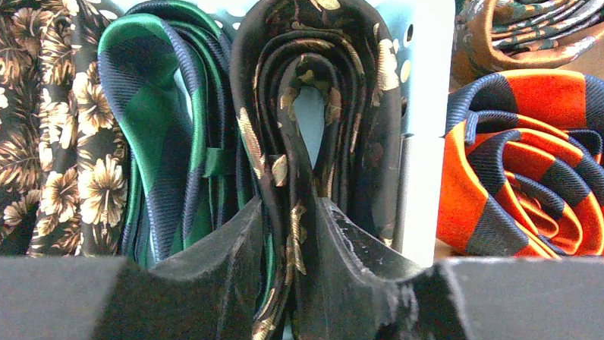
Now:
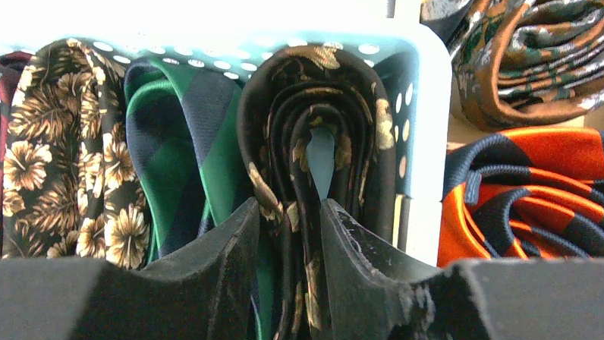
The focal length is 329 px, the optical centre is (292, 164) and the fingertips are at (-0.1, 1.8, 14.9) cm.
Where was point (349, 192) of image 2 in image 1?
[338, 149]
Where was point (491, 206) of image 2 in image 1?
[484, 148]
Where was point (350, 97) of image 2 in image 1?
[342, 50]
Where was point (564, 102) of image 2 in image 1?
[550, 51]
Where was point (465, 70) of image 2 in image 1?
[457, 20]
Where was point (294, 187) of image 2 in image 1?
[282, 135]
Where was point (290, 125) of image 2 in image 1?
[279, 77]
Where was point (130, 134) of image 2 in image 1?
[104, 76]
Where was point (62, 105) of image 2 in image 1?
[19, 44]
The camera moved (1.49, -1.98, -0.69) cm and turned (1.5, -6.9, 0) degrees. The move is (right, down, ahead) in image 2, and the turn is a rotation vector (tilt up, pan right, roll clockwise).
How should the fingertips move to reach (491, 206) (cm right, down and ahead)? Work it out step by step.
Match in image 1: (484, 148)
Lens distortion: small
With the camera's turn undone = (484, 148) rotated by (-1.5, 6.9, 0) degrees = (541, 156)
Disparity in x = 541 − 491 = 50 px
Pixels from centre = 541 − 292 = 249 px
Depth = (focal length × move right − pixels from centre × move ahead) / disparity = (329 × 1.49 − 249 × (-0.69)) / 50 = (490.21 − (-171.81)) / 50 = 662.02 / 50 = 13.2 cm
Right of the camera = (x − centre x) × depth / focal length = (491 − 292) × 13.2 / 329 = 8.0 cm
Down from the camera = (y − centre y) × depth / focal length = (206 − 164) × 13.2 / 329 = 1.7 cm
Offset = (right, down, depth) − fingertips = (8.0, 1.7, 13.2) − (-0.1, 1.8, 14.9) = (8.1, -0.1, -1.7) cm
Is that point where the fingertips would close? no
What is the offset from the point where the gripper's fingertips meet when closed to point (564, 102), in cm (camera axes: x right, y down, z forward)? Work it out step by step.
Match in image 1: (550, 51)
Lens distortion: small
With the camera's turn undone = (550, 51) rotated by (-1.5, 6.9, 0) degrees = (618, 49)
Disparity in x = 618 − 564 = 54 px
Pixels from centre = 618 − 292 = 326 px
Depth = (focal length × move right − pixels from centre × move ahead) / disparity = (329 × 1.49 − 326 × (-0.69)) / 54 = (490.21 − (-224.94)) / 54 = 715.15 / 54 = 13.2 cm
Right of the camera ≈ 11.1 cm
Down from the camera ≈ -2.5 cm
Offset = (right, down, depth) − fingertips = (11.1, -2.5, 13.2) − (-0.1, 1.8, 14.9) = (11.2, -4.3, -1.7) cm
Is that point where the fingertips would close? no
